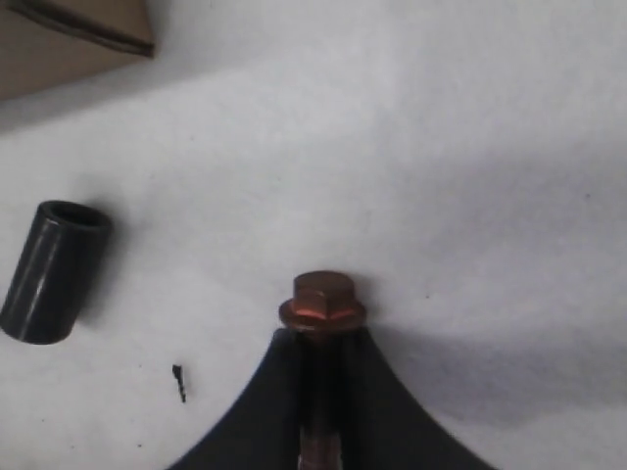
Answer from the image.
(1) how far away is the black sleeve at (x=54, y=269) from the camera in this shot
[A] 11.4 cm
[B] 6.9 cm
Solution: A
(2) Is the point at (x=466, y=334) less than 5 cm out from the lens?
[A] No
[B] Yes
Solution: A
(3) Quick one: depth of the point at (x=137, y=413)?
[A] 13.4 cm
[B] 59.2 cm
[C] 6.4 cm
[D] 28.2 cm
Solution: A
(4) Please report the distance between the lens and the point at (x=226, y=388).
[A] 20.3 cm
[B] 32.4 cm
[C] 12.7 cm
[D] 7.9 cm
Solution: C
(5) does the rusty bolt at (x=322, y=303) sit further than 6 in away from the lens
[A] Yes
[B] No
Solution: B
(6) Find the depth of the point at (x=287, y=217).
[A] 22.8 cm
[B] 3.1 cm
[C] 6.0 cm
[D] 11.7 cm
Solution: D
